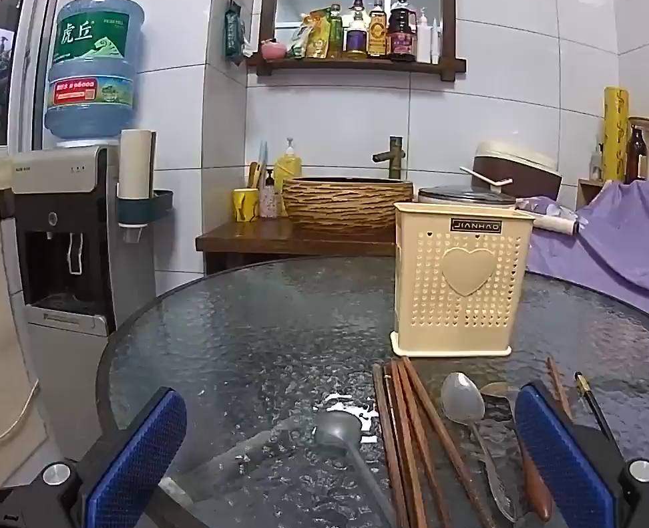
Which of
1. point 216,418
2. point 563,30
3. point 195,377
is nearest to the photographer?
point 216,418

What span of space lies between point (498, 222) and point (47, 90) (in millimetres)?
1125

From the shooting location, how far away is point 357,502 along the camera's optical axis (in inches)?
8.93

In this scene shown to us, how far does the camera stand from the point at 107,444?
8.1cm

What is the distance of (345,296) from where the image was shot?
2.044ft

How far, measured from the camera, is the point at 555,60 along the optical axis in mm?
1257

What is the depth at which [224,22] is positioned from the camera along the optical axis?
108.6cm

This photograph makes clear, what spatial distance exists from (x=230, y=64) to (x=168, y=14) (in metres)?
0.28

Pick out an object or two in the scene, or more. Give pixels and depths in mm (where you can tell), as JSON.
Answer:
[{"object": "brown chopsticks", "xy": [412, 461], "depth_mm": 255}, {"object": "glass table", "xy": [232, 355]}]

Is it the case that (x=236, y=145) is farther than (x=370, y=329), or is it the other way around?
(x=236, y=145)

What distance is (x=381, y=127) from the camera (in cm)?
140.0

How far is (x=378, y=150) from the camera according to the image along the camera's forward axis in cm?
142.0

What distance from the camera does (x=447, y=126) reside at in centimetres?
137.5

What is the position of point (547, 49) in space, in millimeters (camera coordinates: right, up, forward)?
(845, 834, 1250)

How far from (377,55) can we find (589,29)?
0.91m

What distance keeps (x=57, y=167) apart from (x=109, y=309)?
377mm

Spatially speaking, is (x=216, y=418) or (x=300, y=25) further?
(x=300, y=25)

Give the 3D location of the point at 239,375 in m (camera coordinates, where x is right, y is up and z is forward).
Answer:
(-0.083, -0.108, 0.382)
